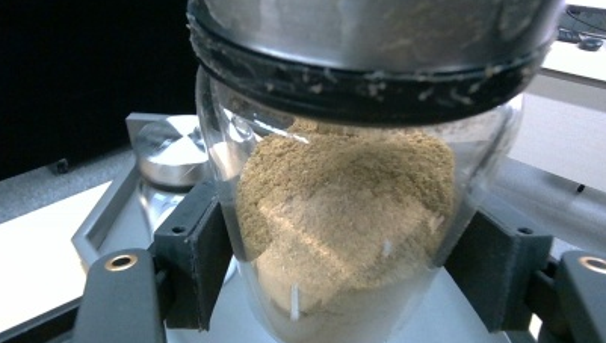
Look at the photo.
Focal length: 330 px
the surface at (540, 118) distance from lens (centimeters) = 115.3
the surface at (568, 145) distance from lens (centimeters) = 112.1
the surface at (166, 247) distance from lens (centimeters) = 7.0
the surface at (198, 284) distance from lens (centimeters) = 7.3
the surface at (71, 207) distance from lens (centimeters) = 44.1
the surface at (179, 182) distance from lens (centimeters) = 17.7
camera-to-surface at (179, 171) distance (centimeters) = 17.5
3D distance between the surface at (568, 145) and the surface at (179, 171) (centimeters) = 136.8
